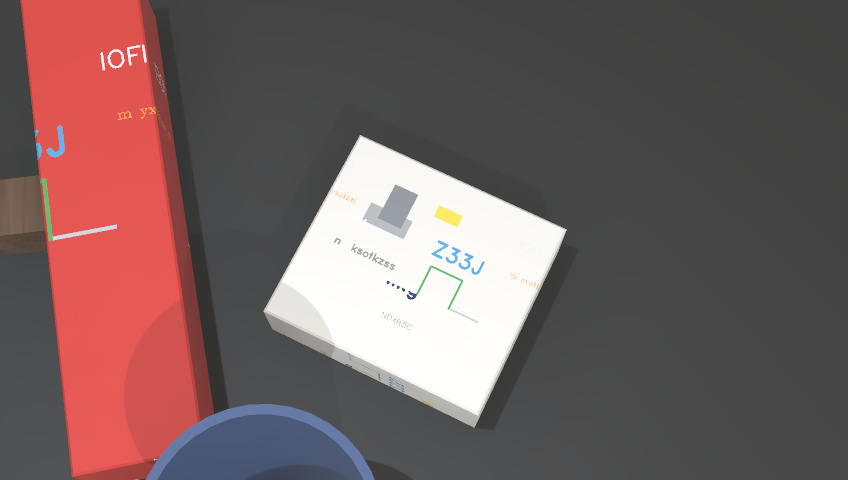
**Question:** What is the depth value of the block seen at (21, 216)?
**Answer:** 429 millimetres

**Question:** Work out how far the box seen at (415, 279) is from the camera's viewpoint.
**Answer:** 415 millimetres

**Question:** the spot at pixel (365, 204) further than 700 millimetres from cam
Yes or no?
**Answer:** No

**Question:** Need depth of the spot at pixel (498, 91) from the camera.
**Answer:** 469 millimetres

